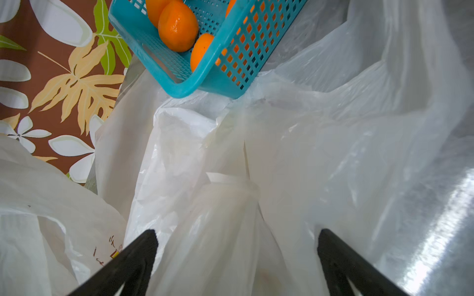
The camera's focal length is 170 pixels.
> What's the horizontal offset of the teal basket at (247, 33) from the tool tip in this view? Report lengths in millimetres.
11 millimetres to the right
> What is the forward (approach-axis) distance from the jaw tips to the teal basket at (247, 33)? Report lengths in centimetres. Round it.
12 centimetres
